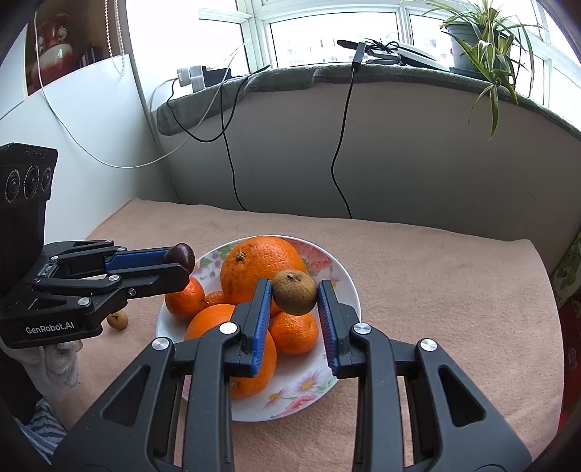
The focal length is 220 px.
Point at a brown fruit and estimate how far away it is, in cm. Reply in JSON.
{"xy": [293, 292], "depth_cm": 11.2}
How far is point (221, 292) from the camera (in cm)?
18.5
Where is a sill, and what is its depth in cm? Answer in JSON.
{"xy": [399, 74], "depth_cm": 24.5}
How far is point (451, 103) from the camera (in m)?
0.238
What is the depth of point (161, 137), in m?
0.492
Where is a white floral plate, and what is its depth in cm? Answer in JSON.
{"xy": [341, 284], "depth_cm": 18.0}
